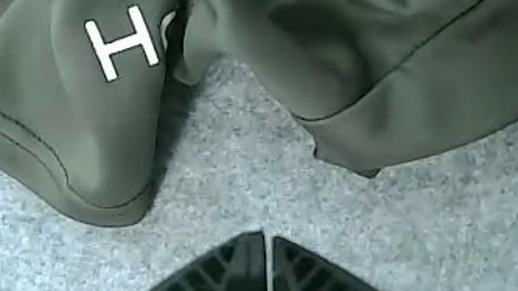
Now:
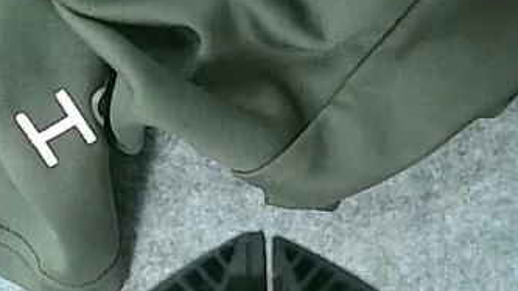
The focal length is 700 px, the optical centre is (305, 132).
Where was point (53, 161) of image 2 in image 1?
[112, 75]
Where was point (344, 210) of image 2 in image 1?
[381, 180]
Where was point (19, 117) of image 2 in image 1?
[89, 25]
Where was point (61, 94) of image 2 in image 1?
[134, 9]
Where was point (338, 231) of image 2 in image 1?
[371, 198]
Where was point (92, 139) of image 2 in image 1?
[154, 61]
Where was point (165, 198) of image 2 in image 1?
[203, 137]
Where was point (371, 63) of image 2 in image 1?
[445, 36]
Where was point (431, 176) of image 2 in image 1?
[474, 161]
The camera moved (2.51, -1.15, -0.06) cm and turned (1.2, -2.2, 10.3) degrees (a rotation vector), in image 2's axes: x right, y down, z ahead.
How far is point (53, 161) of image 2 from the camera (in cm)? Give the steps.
Match in image 1: (112, 75)
Lens distortion: small
Without the rotation = (112, 75) rotated by (-1.2, 2.2, -10.3) degrees = (135, 123)
Parallax in x = 135 − 53 = 82 px
Pixels from centre = 135 − 305 = -170 px
Depth = (focal length × move right − pixels from centre × move ahead) / parallax = (700 × 2.51 − (-170) × (-0.06)) / 82 = (1757 − 10.2) / 82 = 1746.8 / 82 = 21.3 cm
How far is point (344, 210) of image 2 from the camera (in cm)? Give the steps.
Match in image 1: (381, 180)
Lens distortion: small
Without the rotation = (381, 180) rotated by (-1.2, 2.2, -10.3) degrees = (417, 178)
Parallax in x = 417 − 344 = 73 px
Pixels from centre = 417 − 305 = 112 px
Depth = (focal length × move right − pixels from centre × move ahead) / parallax = (700 × 2.51 − 112 × (-0.06)) / 73 = (1757 − (-6.72)) / 73 = 1763.72 / 73 = 24.2 cm
